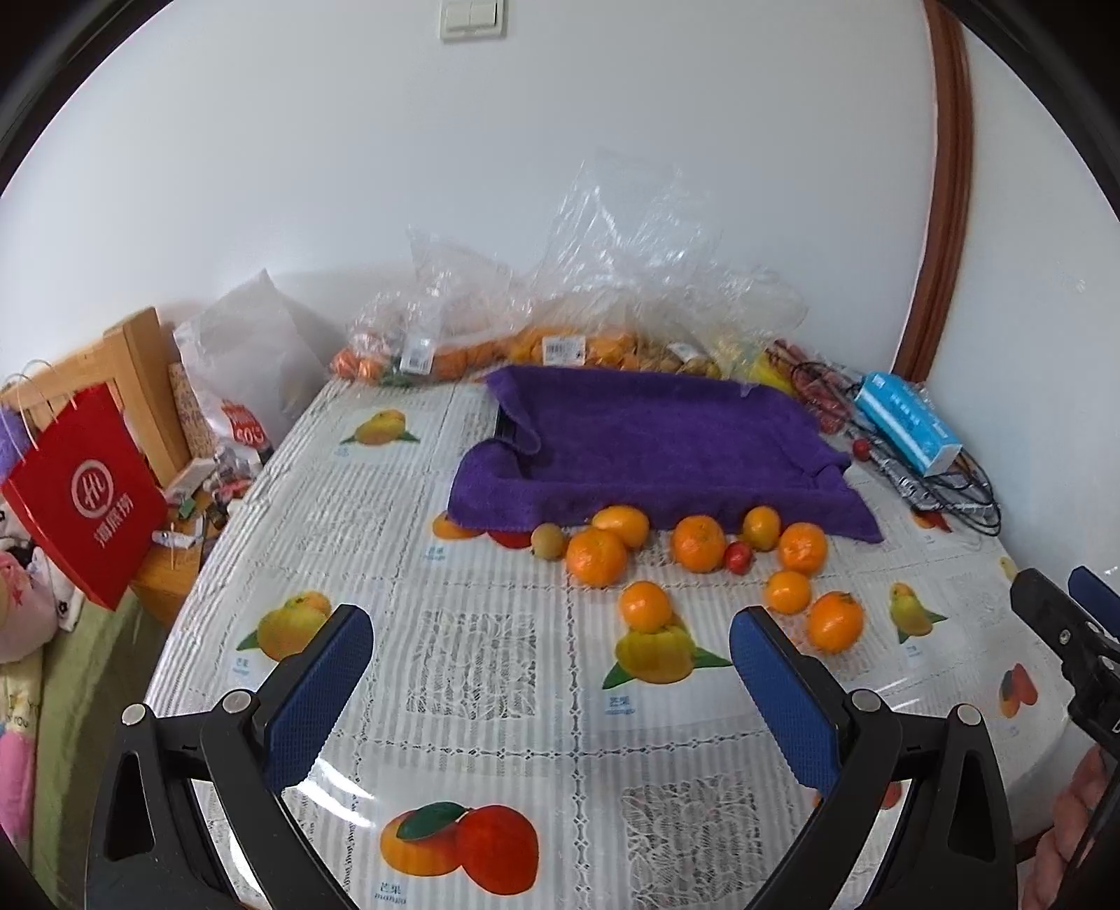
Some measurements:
Operator: Depth check: which is nearer the camera, the large round orange near <596, 554> or the purple towel-lined tray?
Robot: The large round orange
Operator: Based on this photo, what's the distance between the large round orange near <596, 554> and the purple towel-lined tray near <581, 440>? In inches, please.
Robot: About 6.5 in
Operator: Would a ruler show the large round orange near <596, 554> as wider than 0.7 in? Reply YES or NO.
Robot: YES
